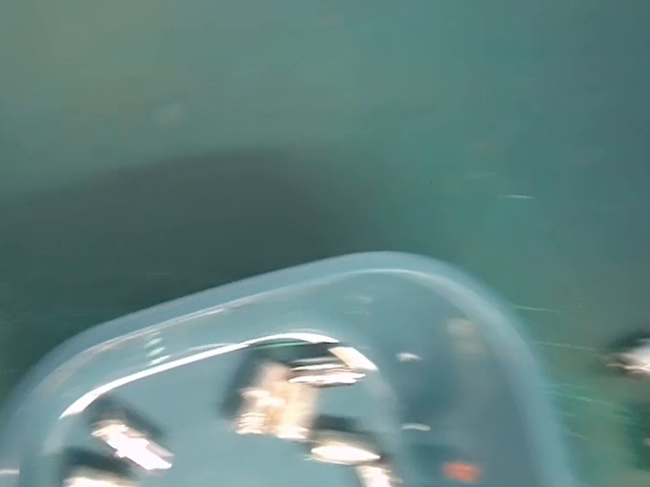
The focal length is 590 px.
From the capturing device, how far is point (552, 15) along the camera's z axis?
0.967ft

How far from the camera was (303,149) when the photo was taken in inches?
9.61

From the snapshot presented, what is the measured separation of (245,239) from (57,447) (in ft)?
0.330

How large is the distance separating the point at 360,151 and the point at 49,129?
0.396 ft

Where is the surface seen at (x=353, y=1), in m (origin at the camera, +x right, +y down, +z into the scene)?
(0.007, -0.088, 0.260)

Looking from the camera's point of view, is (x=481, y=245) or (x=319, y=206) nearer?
(x=319, y=206)

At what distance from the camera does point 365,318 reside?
220mm

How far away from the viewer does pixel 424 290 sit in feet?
0.619

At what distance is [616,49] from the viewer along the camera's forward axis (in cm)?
30.5

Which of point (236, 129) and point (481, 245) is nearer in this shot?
point (236, 129)

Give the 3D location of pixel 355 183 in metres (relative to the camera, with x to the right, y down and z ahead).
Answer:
(0.009, -0.021, 0.251)

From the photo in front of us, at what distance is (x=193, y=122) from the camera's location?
0.745ft

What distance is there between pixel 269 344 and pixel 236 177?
0.060 m

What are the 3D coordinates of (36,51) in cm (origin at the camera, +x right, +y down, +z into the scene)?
(-10.4, -6.8, 20.5)

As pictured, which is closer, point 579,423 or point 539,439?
point 539,439

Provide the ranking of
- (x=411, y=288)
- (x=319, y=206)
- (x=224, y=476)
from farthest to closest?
(x=319, y=206)
(x=224, y=476)
(x=411, y=288)

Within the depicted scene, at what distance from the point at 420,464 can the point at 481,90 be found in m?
0.140

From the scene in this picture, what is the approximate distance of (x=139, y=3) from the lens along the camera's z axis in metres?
0.224

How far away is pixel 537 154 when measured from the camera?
285mm

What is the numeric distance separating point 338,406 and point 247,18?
142 mm

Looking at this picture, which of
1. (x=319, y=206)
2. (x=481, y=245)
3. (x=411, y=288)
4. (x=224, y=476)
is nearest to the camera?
(x=411, y=288)

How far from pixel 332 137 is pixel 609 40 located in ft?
0.410

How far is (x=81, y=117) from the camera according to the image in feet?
0.687
